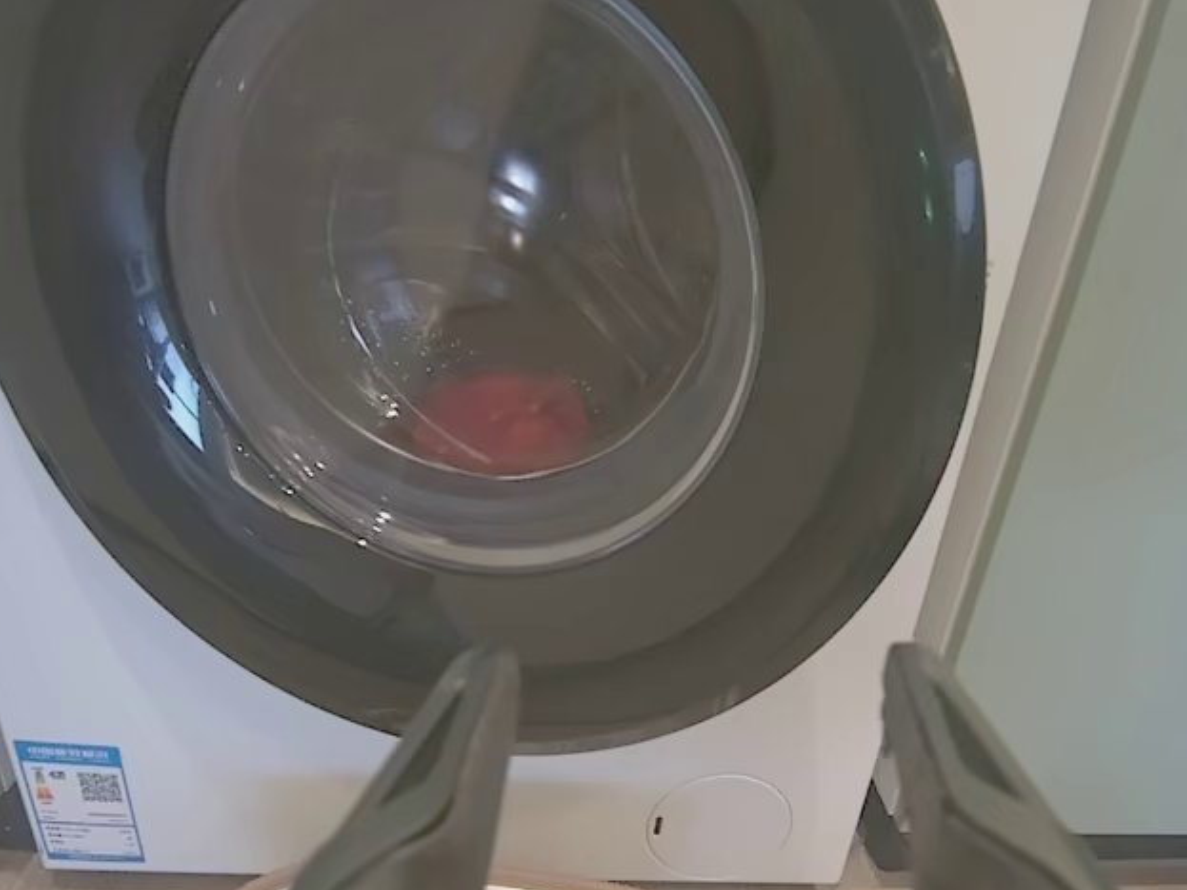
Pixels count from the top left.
Operator: distance the clothes and the washing machine
Tell me briefly.
Robot: It comes to 33.5 cm.
Operator: How wide does the clothes measure? Tell me briefly.
Robot: I'd estimate 6.0 cm.
Operator: The clothes length? Tell me briefly.
Robot: Roughly 10.1 cm at its longest.
Operator: Tell me the distance from the camera to the washing machine. Tell me briefly.
Robot: It's roughly 63.6 cm from the lens.
Operator: What's the depth to the clothes? Tell me briefly.
Robot: The depth is 55.9 cm.
